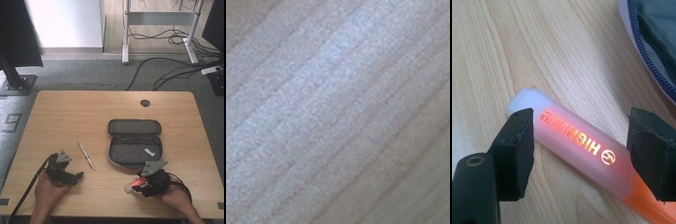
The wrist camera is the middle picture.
> I'd like to know the distance between the spot at pixel column 248, row 188 and the spot at pixel column 423, row 9. (in millimetres) A rough figure will do. Number only.
60
> I'd like to know the distance between the spot at pixel column 370, row 94 and the spot at pixel column 312, row 141. (in millimetres) A rough figure will do. Number only.
17
> I'd like to know the distance between the spot at pixel column 297, row 52 and the spot at pixel column 393, row 201. (in millimetres) A rough figure will do. Number only.
39
> Camera-to-spot at pixel column 248, row 188 range (millimetres)? A rough figure will do. Number only.
94
> The spot at pixel column 423, row 9 — depth (millimetres)? A rough figure will do. Number only.
116
> Report the depth value at the spot at pixel column 297, row 52. (in millimetres) A rough figure will do. Number only.
107
> Estimate the distance from the camera to the spot at pixel column 370, row 94. (in millimetres) A rough figure will do. Number only.
105
> What depth does the camera see the spot at pixel column 312, row 141 at (millimetres)? A rough figure will do. Number only.
99
